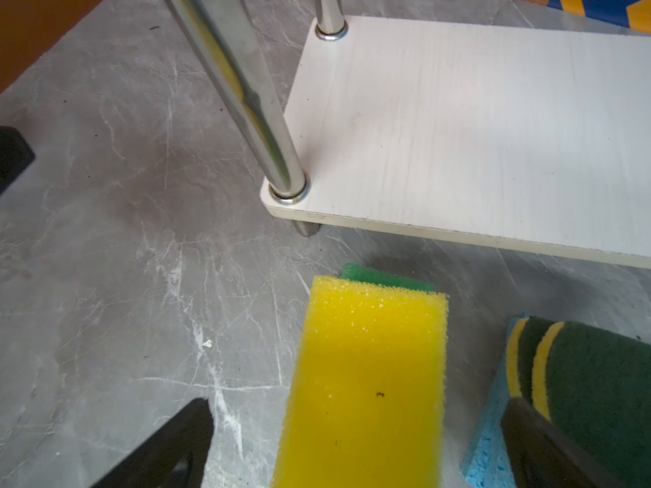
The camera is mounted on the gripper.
[request] How much more must the gripper move forward for its fingers to be level with the narrow yellow sponge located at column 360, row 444 (cm)? A rough figure will do. Leave out the unit.
[reply] 1
[request] If the end effector should aim straight at the narrow yellow sponge, what in-plane move is needed (cm)? A rough figure will do. Leave out the unit. Count left and down as positive.
[reply] [+0, +3]
